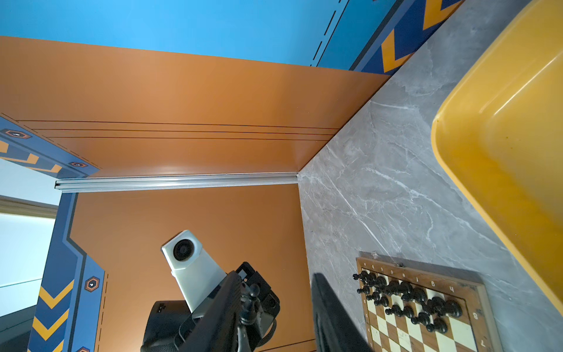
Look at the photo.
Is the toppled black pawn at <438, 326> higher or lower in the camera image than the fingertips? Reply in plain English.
In the camera image, the toppled black pawn at <438, 326> appears lower than the fingertips.

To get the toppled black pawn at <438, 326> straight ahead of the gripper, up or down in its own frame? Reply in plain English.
You'd move down.

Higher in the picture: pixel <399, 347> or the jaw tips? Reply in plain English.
The jaw tips are higher in the picture.

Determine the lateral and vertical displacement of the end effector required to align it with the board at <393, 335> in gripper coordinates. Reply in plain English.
Move 21.5 cm right and 31.5 cm down.

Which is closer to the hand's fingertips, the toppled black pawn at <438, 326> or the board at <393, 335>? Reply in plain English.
The toppled black pawn is nearer.

